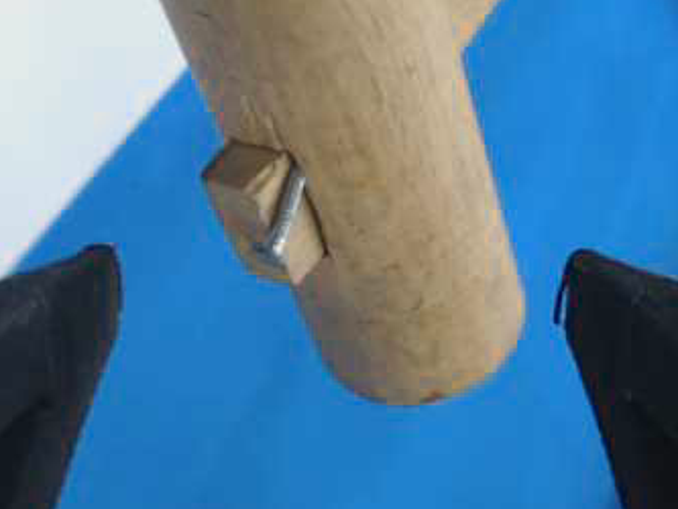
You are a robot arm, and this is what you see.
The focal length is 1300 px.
Checking the surface at (13, 410) against the surface at (505, 363), the farther from the camera turns out to be the surface at (505, 363).
The surface at (528, 469) appears at a camera distance of 52 cm.
By my estimate, the surface at (546, 450) is 54 cm from the camera.
Measured from the camera, the surface at (316, 461) is 43 cm away.
The surface at (55, 84) lies at roughly 36 cm from the camera.
From where the picture was taken, the surface at (237, 497) is about 40 cm away.
